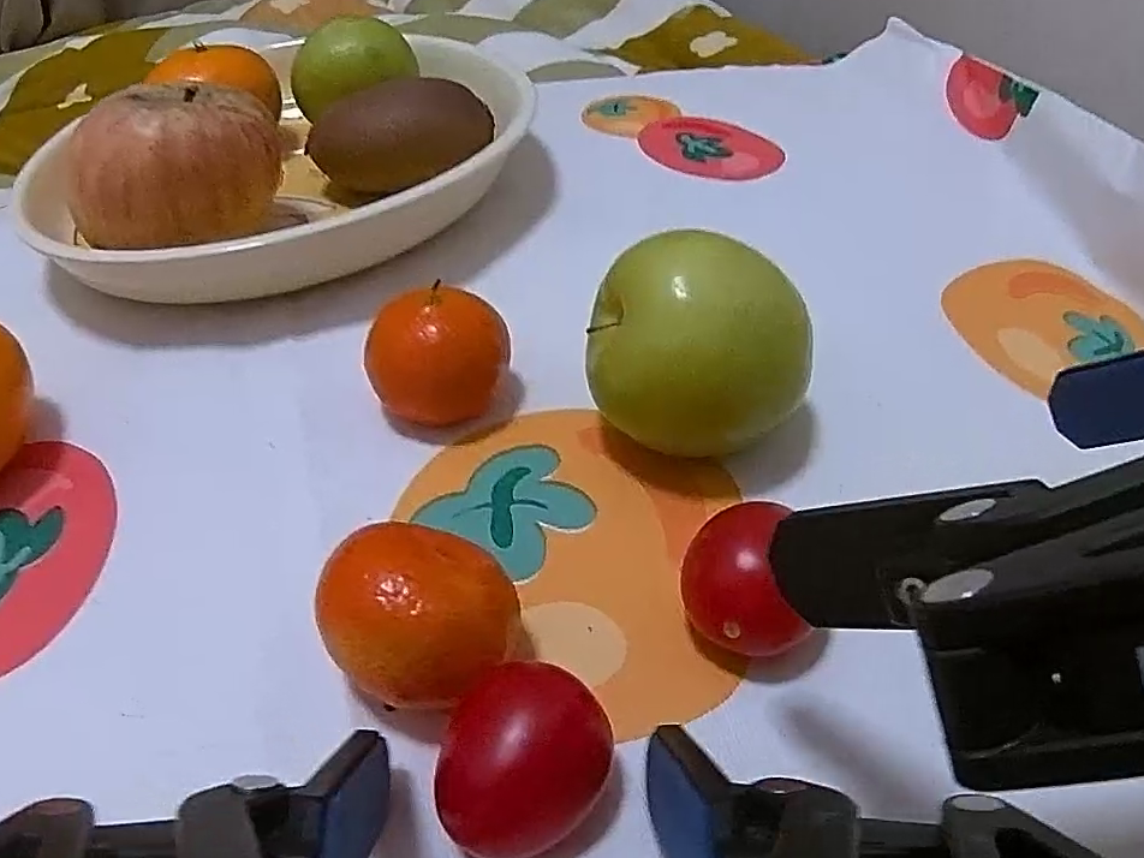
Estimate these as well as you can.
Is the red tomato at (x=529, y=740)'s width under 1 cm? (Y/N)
N
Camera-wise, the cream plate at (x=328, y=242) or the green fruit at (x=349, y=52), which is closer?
cream plate
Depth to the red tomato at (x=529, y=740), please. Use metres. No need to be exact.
0.14
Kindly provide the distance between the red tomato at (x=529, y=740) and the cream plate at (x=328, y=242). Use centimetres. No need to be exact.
17
